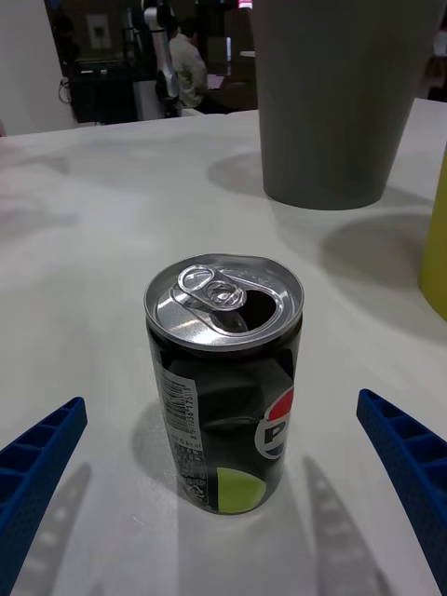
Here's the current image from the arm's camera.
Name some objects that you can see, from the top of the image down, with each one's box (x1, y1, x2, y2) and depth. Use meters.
- gray bucket: [253, 0, 446, 210]; 0.342 m
- black soda can: [144, 254, 304, 514]; 0.105 m

